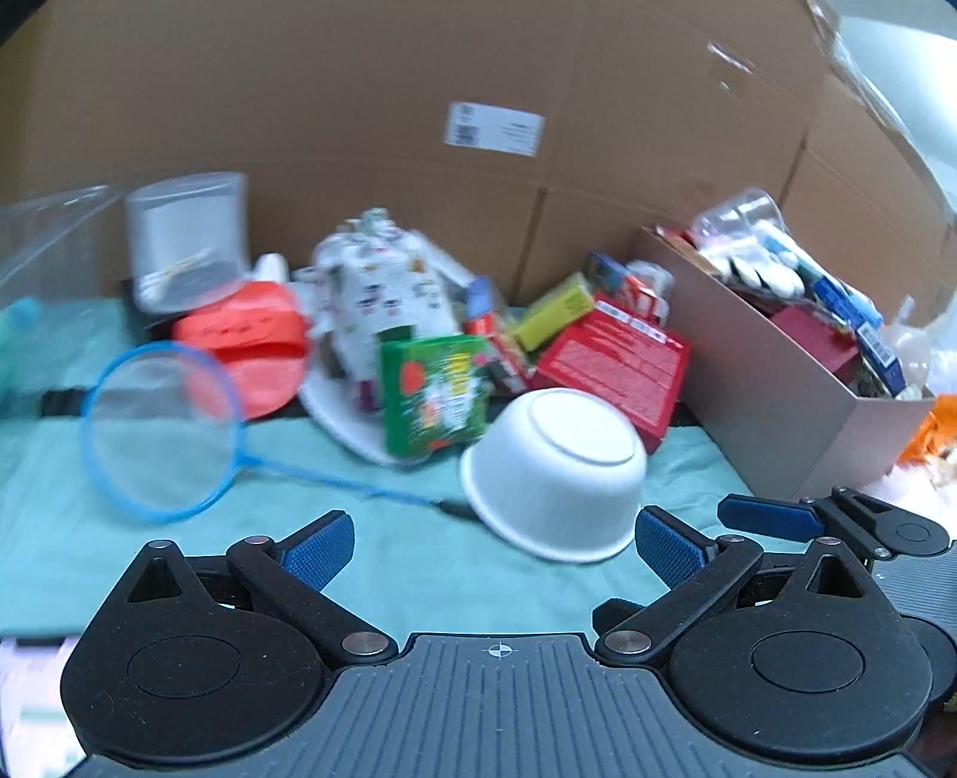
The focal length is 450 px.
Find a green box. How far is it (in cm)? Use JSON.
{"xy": [434, 395], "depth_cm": 24.5}
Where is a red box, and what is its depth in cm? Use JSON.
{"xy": [616, 365], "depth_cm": 32.2}
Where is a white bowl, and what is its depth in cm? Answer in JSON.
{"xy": [557, 473], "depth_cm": 21.8}
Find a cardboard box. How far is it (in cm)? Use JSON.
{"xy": [772, 383], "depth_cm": 29.2}
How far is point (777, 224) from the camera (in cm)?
33.7
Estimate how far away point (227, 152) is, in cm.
27.9
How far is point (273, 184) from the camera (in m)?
0.31
